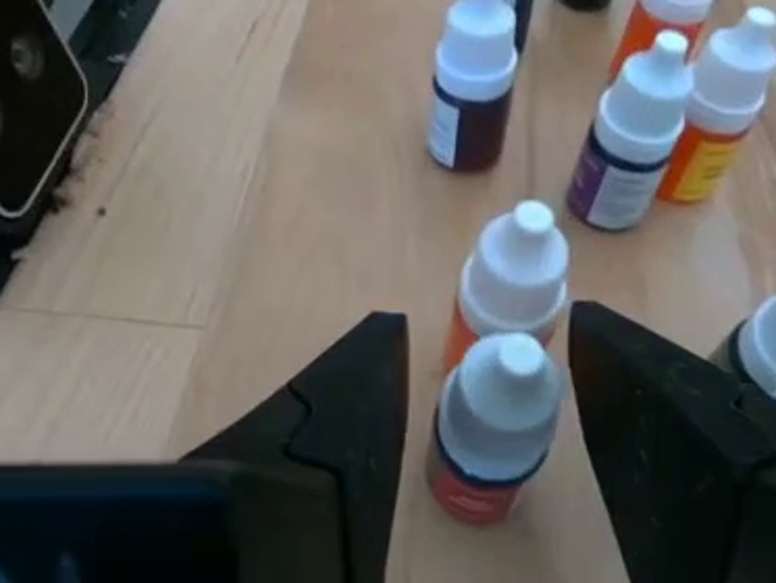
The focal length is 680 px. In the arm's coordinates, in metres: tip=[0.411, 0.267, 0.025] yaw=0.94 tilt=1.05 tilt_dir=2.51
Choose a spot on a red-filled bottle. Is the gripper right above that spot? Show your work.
Red-filled bottle: pixel (489, 427)
Going straight down, the gripper lands at: (491, 325)
Gap right in the picture ≈ -0.001 m
Gap up in the picture ≈ -0.018 m
Picture right, in the arm's axes = (cos(yaw), sin(yaw)) = (cos(0.94), sin(0.94)) = (0.590, 0.808)
Picture up, in the arm's axes = (-sin(yaw), cos(yaw)) = (-0.808, 0.590)
Move = gap right × picture right + gap up × picture up = -0.001 × (0.590, 0.808) + (-0.018) × (-0.808, 0.590) = (0.014, -0.011) m
New position = tip + move = (0.411, 0.267) + (0.014, -0.011) = (0.425, 0.256) m
Distance to move = √(0.014² + (-0.011)²) = 0.018 m
Lined up (within 0.02 m)? 0.018 < 0.02, so yes
